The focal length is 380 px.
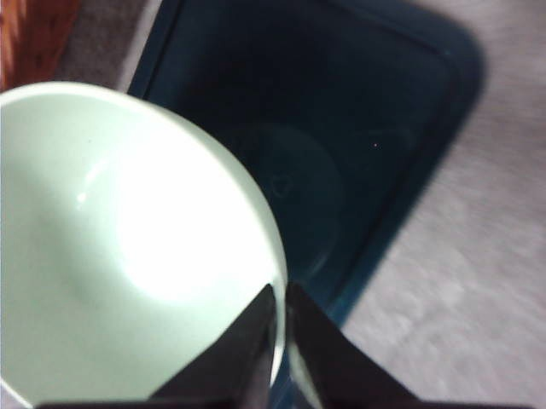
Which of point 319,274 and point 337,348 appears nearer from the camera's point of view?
point 337,348

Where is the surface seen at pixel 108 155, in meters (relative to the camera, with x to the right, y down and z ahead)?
(-0.068, -0.019, 0.153)

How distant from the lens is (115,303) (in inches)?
6.87

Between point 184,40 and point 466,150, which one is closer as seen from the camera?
point 466,150

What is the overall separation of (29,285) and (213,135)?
108 mm

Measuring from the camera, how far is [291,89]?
19.3cm

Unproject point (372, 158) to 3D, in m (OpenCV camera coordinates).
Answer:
(0.045, -0.022, 0.187)

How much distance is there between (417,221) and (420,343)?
0.06 meters

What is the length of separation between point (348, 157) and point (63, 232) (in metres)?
0.13

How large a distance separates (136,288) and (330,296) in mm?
96

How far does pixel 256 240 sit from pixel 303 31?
0.353 ft

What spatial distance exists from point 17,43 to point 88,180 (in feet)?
0.24

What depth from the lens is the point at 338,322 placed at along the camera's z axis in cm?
20.1

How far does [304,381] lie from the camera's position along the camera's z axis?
8.7cm

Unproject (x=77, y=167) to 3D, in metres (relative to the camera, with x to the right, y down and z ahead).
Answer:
(-0.081, -0.014, 0.154)

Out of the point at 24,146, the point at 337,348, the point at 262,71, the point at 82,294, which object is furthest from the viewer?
the point at 262,71

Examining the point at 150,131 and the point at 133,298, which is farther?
the point at 133,298

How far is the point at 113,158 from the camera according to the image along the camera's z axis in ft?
0.50

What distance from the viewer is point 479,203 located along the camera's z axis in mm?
182

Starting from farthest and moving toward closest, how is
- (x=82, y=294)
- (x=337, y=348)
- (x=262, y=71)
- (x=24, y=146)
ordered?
(x=262, y=71) > (x=82, y=294) > (x=24, y=146) > (x=337, y=348)

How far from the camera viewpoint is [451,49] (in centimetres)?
16.9

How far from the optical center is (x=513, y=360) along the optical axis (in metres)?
0.19

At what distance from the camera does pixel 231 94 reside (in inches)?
7.89
